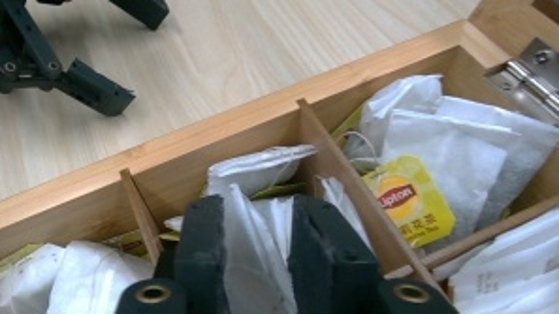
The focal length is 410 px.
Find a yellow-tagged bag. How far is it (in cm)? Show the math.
Location: (399, 183)
Edges: (388, 162), (435, 239)
Apparent span = √((435 − 388)² + (239 − 162)²) = 90 px
Actual span ≈ 3.1 cm
Depth = focal length × actual span / apparent span = 410 × 3.1 / 90 = 14.1 cm
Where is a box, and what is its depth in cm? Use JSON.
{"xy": [134, 188], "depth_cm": 14.5}
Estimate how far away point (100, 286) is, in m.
0.14
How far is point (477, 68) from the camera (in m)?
0.15
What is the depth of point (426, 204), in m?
0.14
